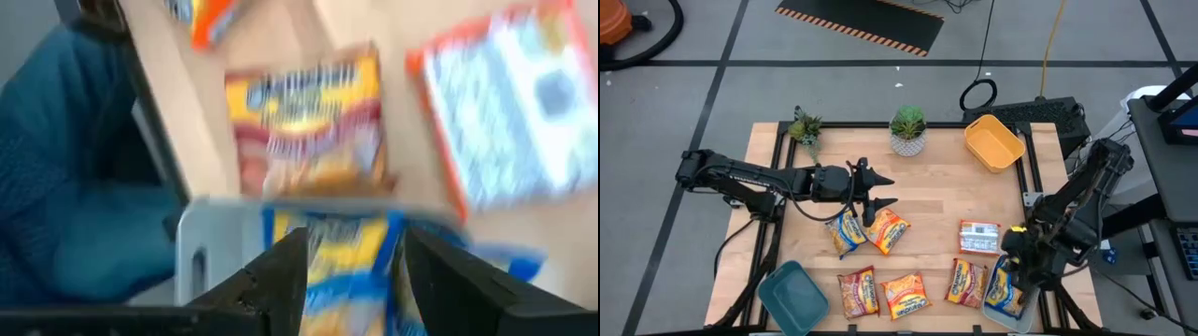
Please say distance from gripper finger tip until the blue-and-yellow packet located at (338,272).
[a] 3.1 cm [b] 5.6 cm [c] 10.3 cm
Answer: c
